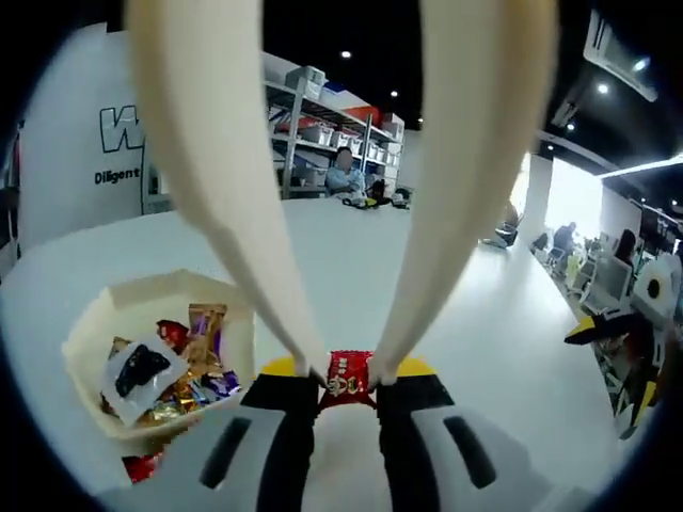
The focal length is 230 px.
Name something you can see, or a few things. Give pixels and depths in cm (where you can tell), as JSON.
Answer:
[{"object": "small red snack packet", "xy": [348, 379], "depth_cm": 9.7}, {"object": "cream paper container", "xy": [107, 309]}]

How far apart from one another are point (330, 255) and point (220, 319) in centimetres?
27.7

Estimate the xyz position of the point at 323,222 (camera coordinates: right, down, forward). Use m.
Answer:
(-0.070, -0.108, 0.700)

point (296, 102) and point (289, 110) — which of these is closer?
point (296, 102)

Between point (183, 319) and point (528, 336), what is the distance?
0.440 metres

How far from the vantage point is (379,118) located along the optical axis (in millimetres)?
3795

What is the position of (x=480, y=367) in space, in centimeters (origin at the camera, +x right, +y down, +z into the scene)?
(14.2, 11.7, 18.6)

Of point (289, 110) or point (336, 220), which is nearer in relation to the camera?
point (336, 220)

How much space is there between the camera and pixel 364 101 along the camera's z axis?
345.4 cm

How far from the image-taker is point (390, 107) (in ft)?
12.311

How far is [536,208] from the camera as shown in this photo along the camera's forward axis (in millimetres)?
3491

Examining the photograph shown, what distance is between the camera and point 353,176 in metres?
2.229

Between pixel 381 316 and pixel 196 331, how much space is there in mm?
204

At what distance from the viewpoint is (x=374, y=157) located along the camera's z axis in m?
3.534

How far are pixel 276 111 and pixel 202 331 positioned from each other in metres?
3.045

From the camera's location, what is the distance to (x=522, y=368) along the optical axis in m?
0.176

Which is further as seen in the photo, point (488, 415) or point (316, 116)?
point (316, 116)

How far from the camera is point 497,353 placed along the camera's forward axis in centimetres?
20.5
